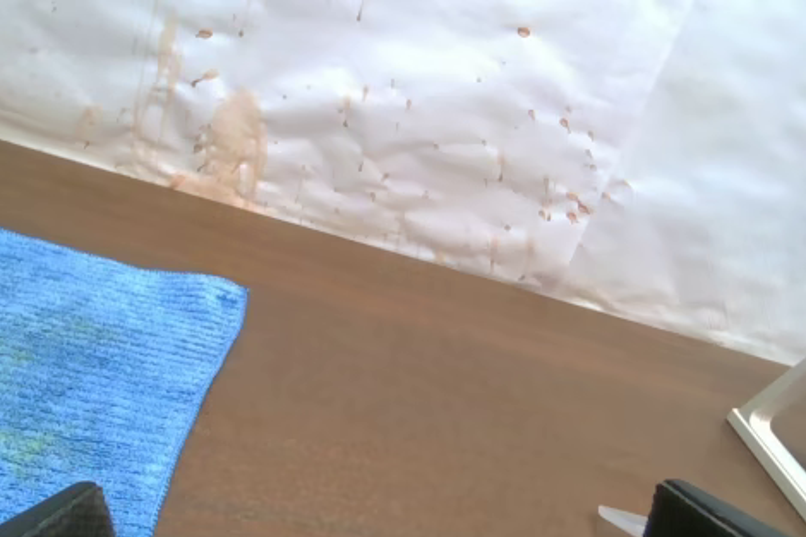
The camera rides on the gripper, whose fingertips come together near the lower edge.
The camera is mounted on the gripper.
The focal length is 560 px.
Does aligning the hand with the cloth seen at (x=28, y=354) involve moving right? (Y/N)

N

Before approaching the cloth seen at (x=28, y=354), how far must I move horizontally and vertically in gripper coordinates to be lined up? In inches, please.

left: 8.6 inches, then down: 3.9 inches

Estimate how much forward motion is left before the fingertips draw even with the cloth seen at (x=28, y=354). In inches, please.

7.9 inches

